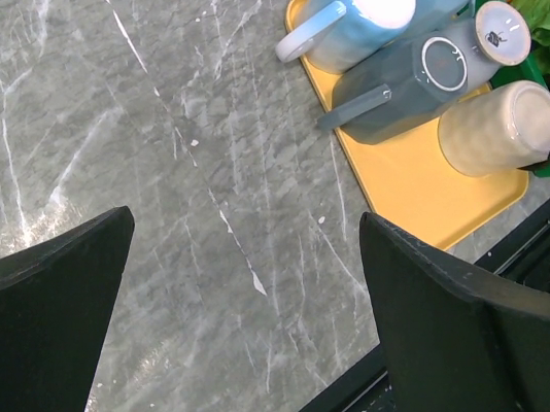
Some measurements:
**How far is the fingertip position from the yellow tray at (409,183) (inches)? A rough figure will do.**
Approximately 13 inches.

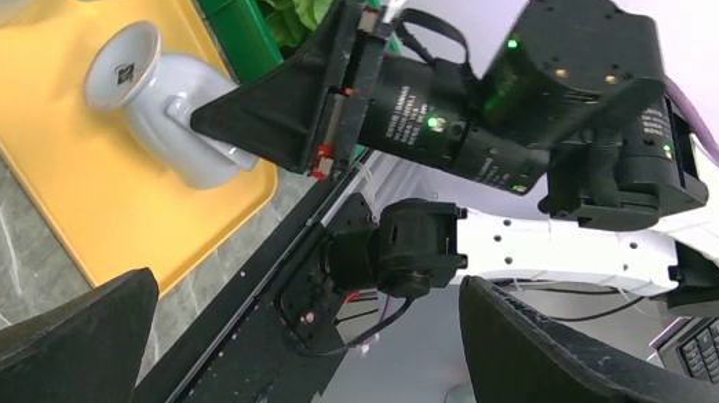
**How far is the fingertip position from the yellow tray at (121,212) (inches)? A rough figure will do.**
Approximately 12 inches.

